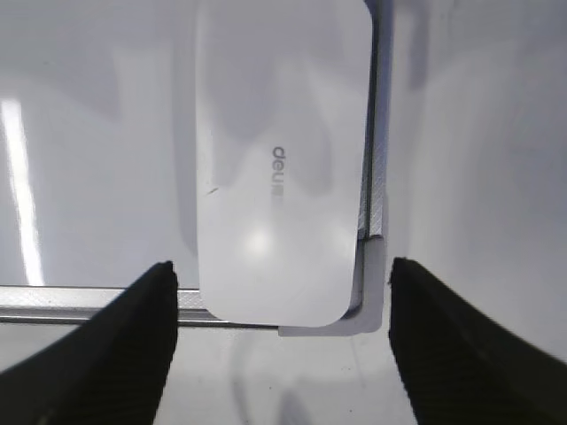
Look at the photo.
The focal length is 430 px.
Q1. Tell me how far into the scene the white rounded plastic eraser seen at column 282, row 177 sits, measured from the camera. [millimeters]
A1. 170 millimeters.

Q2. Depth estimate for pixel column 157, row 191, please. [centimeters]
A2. 20.8 centimeters.

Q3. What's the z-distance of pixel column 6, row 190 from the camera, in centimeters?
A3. 21.0 centimeters.

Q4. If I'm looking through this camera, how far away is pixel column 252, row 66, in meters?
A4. 0.161 meters.

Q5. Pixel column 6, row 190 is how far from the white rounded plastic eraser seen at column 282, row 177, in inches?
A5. 5.4 inches.

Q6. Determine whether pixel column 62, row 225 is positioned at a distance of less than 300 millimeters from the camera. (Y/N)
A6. Y.

